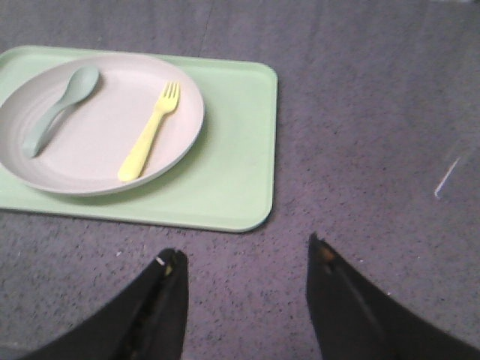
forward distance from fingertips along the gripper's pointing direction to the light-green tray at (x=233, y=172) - 0.269 m
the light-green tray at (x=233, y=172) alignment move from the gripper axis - left 0.009 m, then down 0.069 m
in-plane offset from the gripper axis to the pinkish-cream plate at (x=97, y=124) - left 0.168 m, then down 0.030 m
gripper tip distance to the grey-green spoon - 0.387 m
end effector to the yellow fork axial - 0.302 m
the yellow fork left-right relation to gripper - left
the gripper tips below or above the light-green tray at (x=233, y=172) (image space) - below
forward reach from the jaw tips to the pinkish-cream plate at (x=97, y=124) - 0.323 m
